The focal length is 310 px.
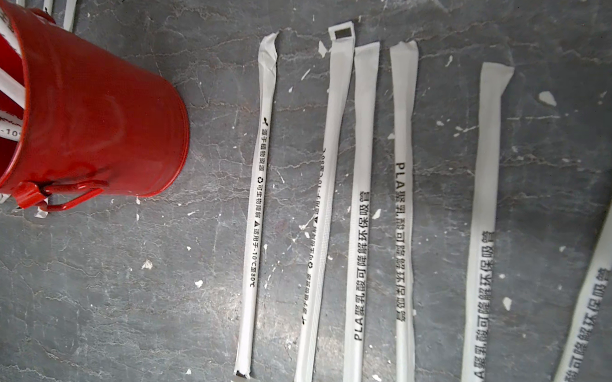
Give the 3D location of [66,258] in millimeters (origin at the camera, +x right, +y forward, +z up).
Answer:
(-228, 269, -60)

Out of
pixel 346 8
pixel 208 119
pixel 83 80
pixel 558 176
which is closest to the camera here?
pixel 83 80

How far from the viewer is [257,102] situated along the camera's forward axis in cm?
22.1

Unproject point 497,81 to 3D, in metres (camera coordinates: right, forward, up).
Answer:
(0.103, 0.184, 0.054)

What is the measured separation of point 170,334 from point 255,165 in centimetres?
15.2

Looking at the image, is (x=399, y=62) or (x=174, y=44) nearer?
(x=399, y=62)

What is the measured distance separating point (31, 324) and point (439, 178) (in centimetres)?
39.6

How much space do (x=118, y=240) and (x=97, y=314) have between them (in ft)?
0.235

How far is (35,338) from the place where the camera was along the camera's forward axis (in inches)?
11.05

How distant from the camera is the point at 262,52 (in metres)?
0.218

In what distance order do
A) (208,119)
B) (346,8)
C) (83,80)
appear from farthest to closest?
(208,119) > (346,8) > (83,80)

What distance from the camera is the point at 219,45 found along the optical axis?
229 mm

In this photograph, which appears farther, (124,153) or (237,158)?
(237,158)

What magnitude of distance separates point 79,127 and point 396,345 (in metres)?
0.216

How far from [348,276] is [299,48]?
5.68 inches

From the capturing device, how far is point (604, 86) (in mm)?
174

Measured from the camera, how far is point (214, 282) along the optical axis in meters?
0.228

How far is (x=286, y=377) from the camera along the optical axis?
0.697ft

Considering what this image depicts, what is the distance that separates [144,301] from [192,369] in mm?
67

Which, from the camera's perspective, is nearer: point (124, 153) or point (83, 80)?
point (83, 80)

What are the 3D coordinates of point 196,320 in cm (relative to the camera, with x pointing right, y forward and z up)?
(-8.9, 23.2, -9.8)

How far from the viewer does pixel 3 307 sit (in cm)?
29.3

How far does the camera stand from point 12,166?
127 millimetres
